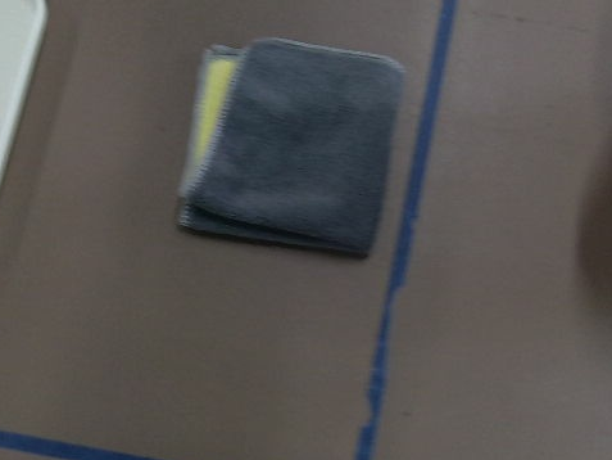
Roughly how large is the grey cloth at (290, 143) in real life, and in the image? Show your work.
Physical span ≈ 13.3 cm
Opposite edges: (273, 245), (308, 43)
Apparent span = sqrt((308 - 273)^2 + (245 - 43)^2) = 205 px
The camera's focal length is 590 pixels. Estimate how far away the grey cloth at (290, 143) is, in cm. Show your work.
Distance = focal length * physical span / apparent span = 590 * 13.3 / 205 = 38.3 cm
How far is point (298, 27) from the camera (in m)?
0.395
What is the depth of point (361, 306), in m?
0.367
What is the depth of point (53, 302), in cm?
36.6
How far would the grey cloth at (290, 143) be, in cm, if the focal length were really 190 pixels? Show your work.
Distance = focal length * physical span / apparent span = 190 * 13.3 / 205 = 12.3 cm
